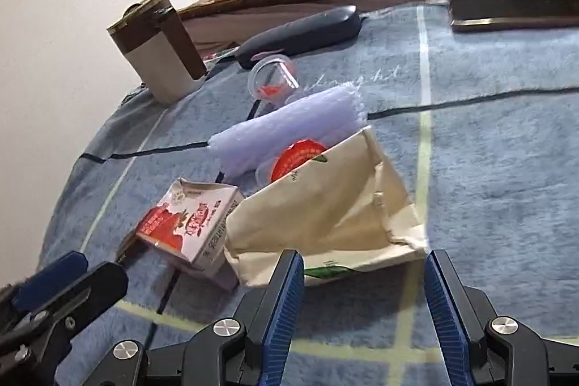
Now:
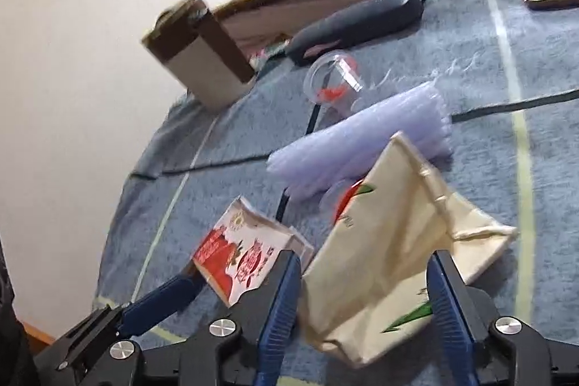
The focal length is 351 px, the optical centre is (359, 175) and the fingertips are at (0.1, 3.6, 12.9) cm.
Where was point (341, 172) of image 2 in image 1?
[269, 153]
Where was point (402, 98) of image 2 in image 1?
[326, 93]
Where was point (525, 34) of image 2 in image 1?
[444, 51]
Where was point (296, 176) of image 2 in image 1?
[231, 155]
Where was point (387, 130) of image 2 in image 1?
[311, 119]
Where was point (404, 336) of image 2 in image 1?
[310, 284]
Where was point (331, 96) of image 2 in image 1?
[270, 92]
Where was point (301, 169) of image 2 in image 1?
[236, 148]
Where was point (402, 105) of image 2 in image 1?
[325, 98]
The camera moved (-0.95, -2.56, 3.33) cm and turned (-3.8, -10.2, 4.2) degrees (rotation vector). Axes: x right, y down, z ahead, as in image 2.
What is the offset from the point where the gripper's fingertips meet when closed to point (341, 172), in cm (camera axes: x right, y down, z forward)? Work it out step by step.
Match in image 1: (269, 153)
Lens distortion: small
With the camera's turn undone = (269, 153) rotated by (3.8, 10.2, -4.2) degrees = (331, 135)
Parallax in y = 135 - 172 = -37 px
Pixels from centre = 135 - 175 = -40 px
Depth = (focal length * move down - pixels from centre * move ahead) / parallax = (351 * (-2.56) - (-40) * 3.33) / (-37) = (-898.56 - (-133.2)) / (-37) = -765.36 / (-37) = 20.7 cm
Right of the camera = (x - centre x) * depth / focal length = (341 - 359) * 20.7 / 351 = -1.1 cm
Down from the camera = (y - centre y) * depth / focal length = (172 - 175) * 20.7 / 351 = -0.2 cm
Offset = (right, down, depth) - fingertips = (-1.1, -0.2, 20.7) - (0.1, 3.6, 12.9) = (-1.2, -3.8, 7.8) cm
Between the fingers? no
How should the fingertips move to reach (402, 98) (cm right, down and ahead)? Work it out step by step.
Match in image 1: (326, 93)
Lens distortion: small
With the camera's turn undone = (326, 93) rotated by (3.8, 10.2, -4.2) degrees = (382, 69)
Parallax in y = 69 - 98 = -29 px
Pixels from centre = 69 - 175 = -106 px
Depth = (focal length * move down - pixels from centre * move ahead) / parallax = (351 * (-2.56) - (-106) * 3.33) / (-29) = (-898.56 - (-352.98)) / (-29) = -545.58 / (-29) = 18.8 cm
Right of the camera = (x - centre x) * depth / focal length = (402 - 359) * 18.8 / 351 = 2.3 cm
Down from the camera = (y - centre y) * depth / focal length = (98 - 175) * 18.8 / 351 = -4.1 cm
Offset = (right, down, depth) - fingertips = (2.3, -4.1, 18.8) - (0.1, 3.6, 12.9) = (2.2, -7.7, 5.9) cm
Between the fingers? no
